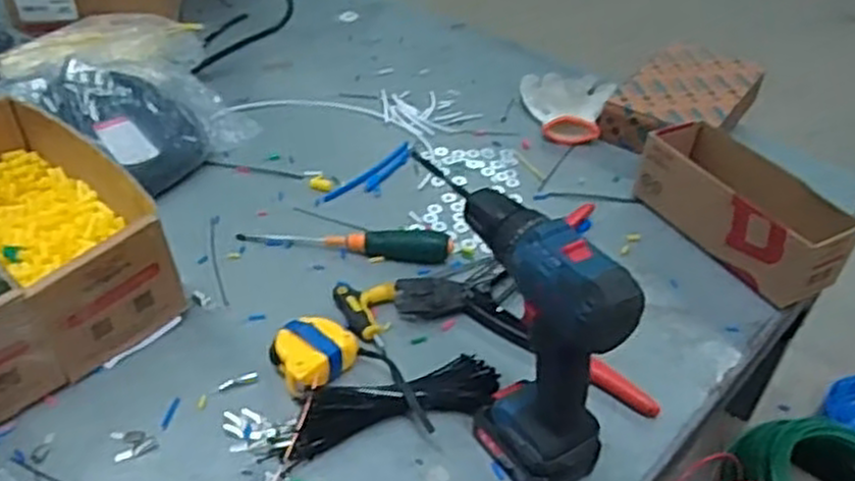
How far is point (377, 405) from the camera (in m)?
0.645
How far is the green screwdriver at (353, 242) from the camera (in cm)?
82.9
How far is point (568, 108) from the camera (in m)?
1.029
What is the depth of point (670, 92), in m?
1.008
